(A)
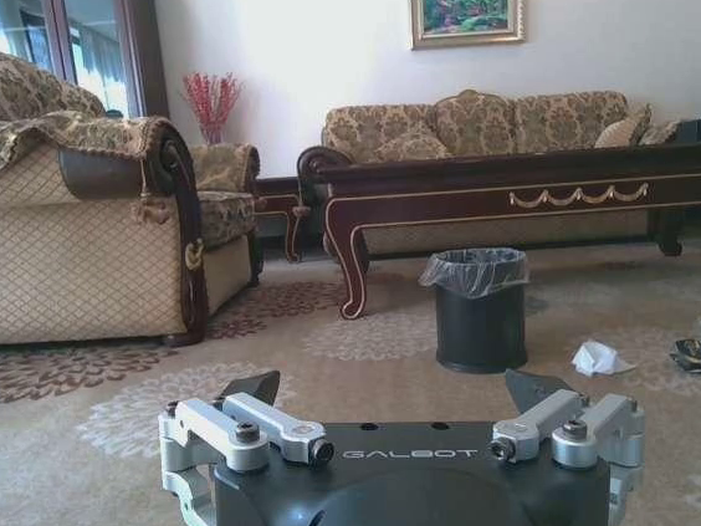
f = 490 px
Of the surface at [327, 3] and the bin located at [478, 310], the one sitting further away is the surface at [327, 3].
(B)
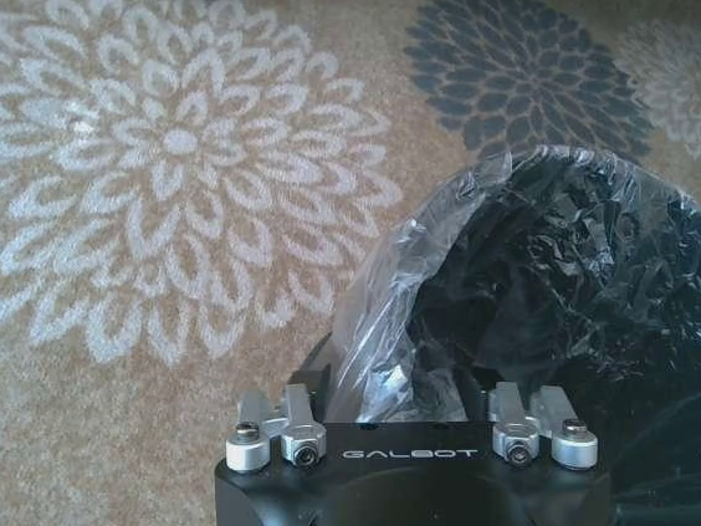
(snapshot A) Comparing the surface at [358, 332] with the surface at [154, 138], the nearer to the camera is the surface at [154, 138].
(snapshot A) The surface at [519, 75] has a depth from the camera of 11.4 feet.
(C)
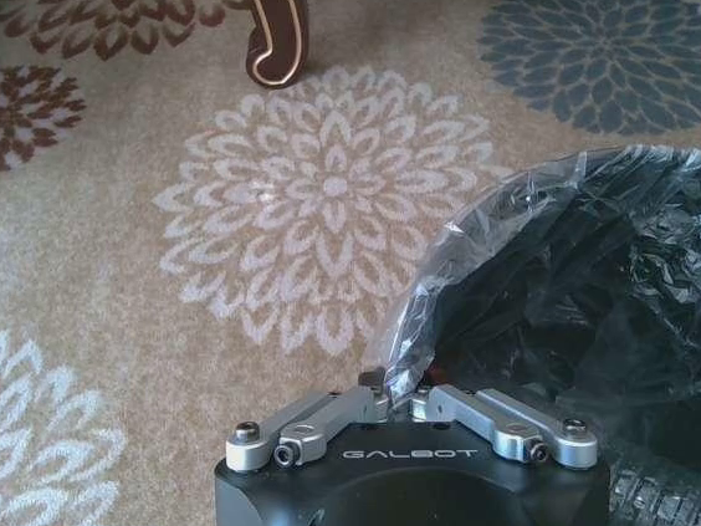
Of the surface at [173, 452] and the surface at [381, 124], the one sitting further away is the surface at [381, 124].
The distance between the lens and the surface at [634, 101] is 2.2 feet.
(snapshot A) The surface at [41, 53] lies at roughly 10.6 feet from the camera.
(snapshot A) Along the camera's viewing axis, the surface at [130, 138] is 4.1 feet out.
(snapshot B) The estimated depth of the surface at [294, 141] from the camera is 1.7 feet.
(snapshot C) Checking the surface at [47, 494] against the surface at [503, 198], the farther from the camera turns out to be the surface at [47, 494].
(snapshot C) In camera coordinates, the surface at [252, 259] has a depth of 1.9 feet.
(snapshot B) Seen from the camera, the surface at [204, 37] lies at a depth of 1.8 feet.
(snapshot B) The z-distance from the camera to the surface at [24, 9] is 1.7 feet.
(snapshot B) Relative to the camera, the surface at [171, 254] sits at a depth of 1.4 feet.
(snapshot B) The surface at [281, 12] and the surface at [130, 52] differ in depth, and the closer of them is the surface at [130, 52].
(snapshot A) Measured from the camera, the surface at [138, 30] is 10.5 feet away.
